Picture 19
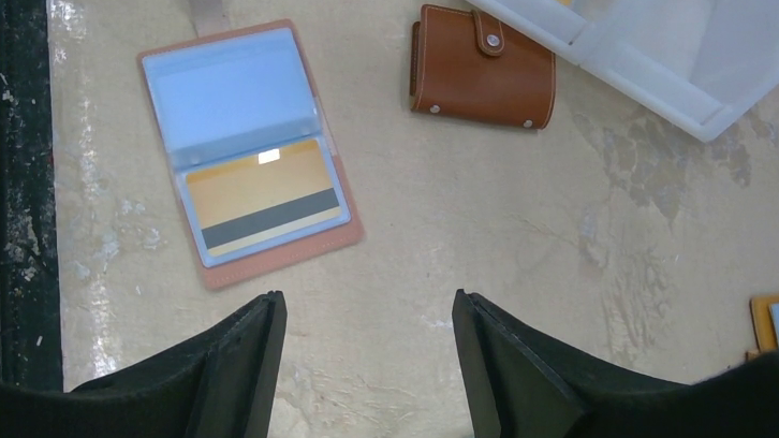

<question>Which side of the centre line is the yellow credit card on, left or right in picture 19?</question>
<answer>left</answer>
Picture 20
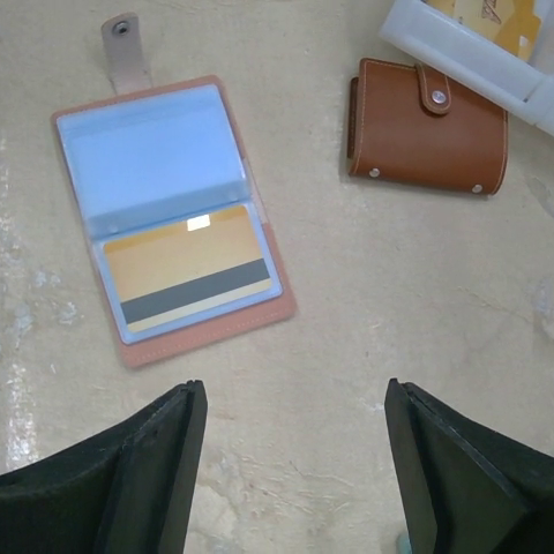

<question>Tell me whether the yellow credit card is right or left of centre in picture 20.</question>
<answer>left</answer>
